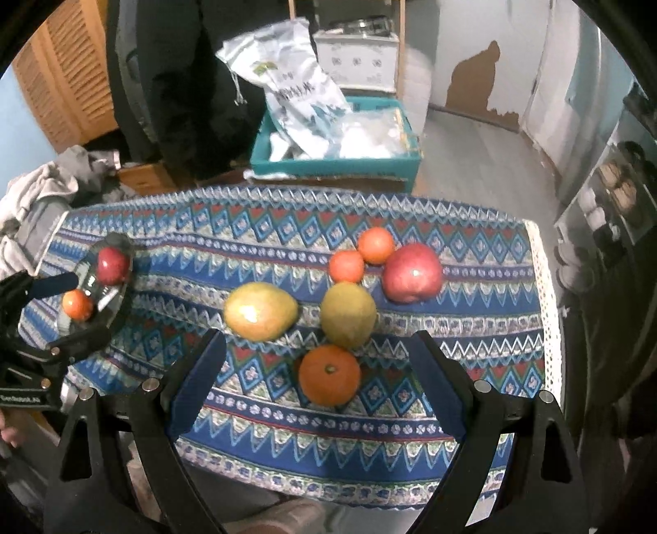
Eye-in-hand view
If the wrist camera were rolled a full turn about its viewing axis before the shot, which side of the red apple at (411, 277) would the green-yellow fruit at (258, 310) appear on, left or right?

Left.

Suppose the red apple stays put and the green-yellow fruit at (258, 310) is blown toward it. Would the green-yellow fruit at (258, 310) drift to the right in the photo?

Yes.

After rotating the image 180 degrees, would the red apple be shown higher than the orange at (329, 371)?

No.

